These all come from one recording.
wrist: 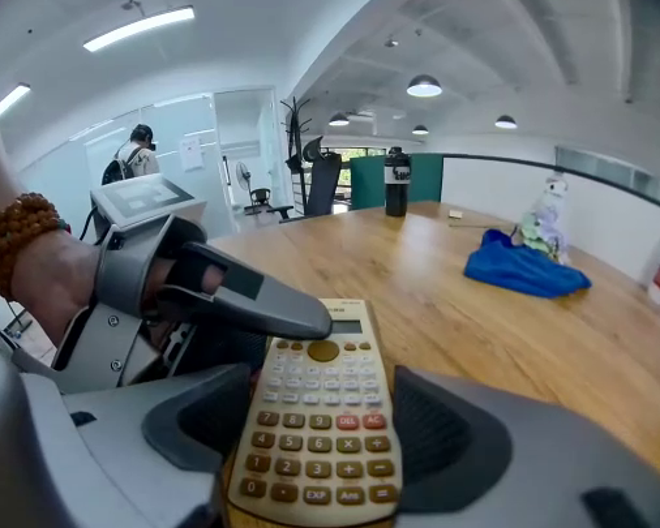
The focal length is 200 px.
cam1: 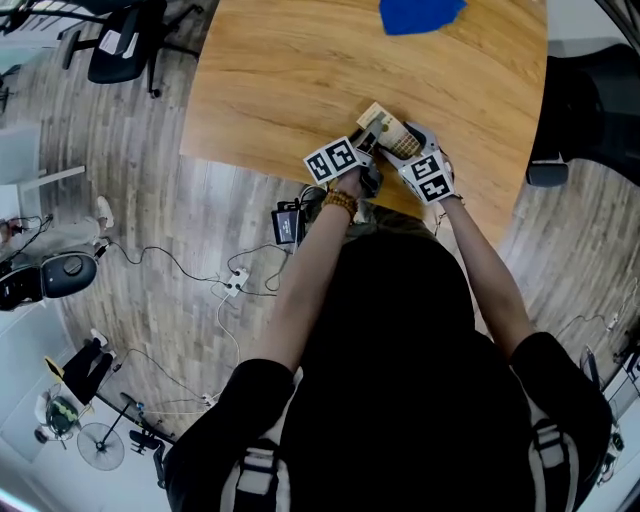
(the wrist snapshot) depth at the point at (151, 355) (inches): 2.8
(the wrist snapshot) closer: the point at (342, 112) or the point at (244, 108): point at (244, 108)
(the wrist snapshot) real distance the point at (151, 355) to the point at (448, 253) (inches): 17.2
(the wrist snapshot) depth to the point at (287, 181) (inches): 129.0
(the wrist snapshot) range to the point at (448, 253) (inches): 14.1
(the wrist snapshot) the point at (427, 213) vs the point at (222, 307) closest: point at (222, 307)
